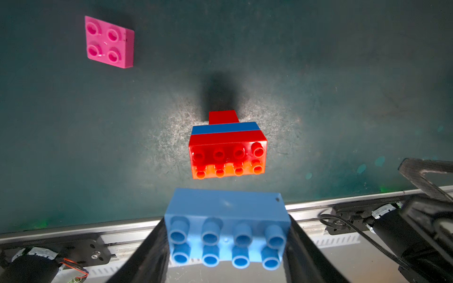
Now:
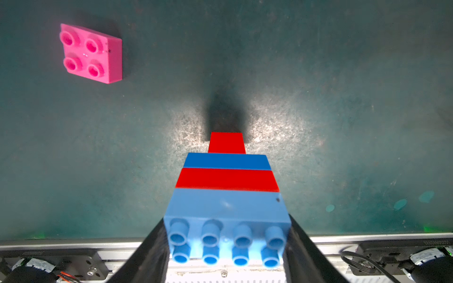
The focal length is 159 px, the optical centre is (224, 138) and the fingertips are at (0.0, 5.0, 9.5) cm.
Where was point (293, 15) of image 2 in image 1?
[274, 14]
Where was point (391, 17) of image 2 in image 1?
[345, 18]
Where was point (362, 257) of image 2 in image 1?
[336, 217]
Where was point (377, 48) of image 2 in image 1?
[337, 41]
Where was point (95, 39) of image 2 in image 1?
[116, 30]
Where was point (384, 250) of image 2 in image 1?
[352, 209]
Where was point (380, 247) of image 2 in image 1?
[348, 207]
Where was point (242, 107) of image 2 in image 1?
[236, 90]
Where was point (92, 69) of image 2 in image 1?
[111, 55]
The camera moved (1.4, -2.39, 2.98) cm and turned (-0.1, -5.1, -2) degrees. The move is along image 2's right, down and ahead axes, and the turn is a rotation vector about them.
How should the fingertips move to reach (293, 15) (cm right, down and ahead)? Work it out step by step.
Same point in image 1: (274, 14)
Lens distortion: small
Without the rotation = (274, 14) rotated by (0.1, 5.1, 2) degrees = (295, 11)
Shift in y = 11 - 15 = -4 px, too small to triangulate
Depth by eye: about 11.9 cm
Right of the camera: about 5.2 cm
Down from the camera: about -8.6 cm
Offset = (right, down, depth) - fingertips = (5.2, -8.6, 11.9) - (0.0, 5.0, 9.5) = (5.2, -13.6, 2.4) cm
Between the fingers? no
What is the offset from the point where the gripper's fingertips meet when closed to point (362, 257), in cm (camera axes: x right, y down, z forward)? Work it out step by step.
Same point in image 1: (336, 217)
Lens distortion: small
Without the rotation = (336, 217) rotated by (0.1, 5.1, 2) degrees = (355, 227)
Shift in y = 227 - 257 = -30 px
Pixels from centre = 227 - 138 = 89 px
Depth = (focal length * move down - pixels from centre * move ahead) / shift = (159 * (-2.39) - 89 * 2.98) / (-30) = (-380.01 - 265.22) / (-30) = -645.23 / (-30) = 21.5 cm
Right of the camera: about 18.8 cm
Down from the camera: about 15.2 cm
Offset = (right, down, depth) - fingertips = (18.8, 15.2, 21.5) - (0.0, 5.0, 9.5) = (18.8, 10.2, 12.0) cm
Between the fingers? no
